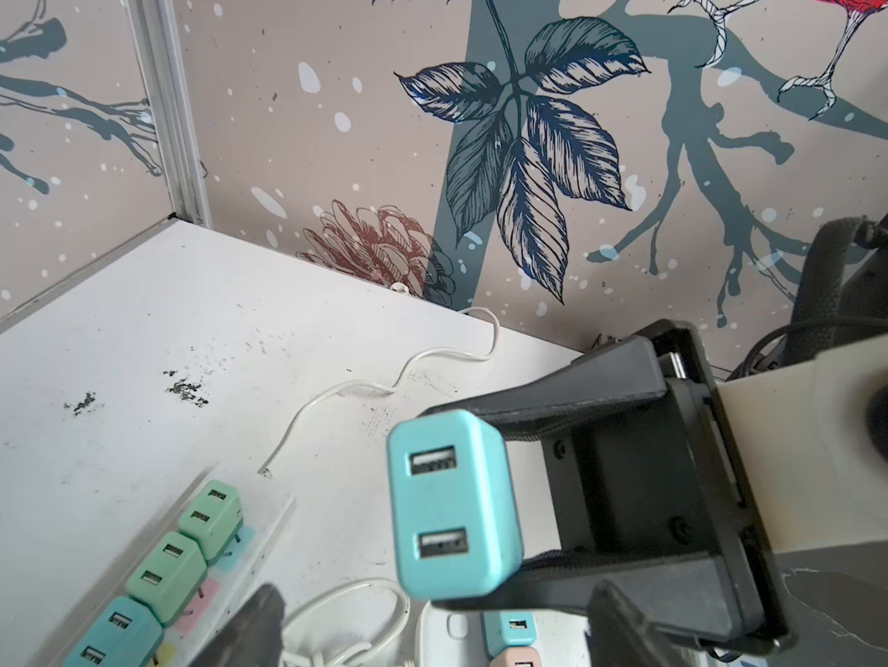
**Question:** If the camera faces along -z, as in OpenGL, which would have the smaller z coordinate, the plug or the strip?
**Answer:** the strip

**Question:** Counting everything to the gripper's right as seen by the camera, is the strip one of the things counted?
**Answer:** no

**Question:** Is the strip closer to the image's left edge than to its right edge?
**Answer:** yes

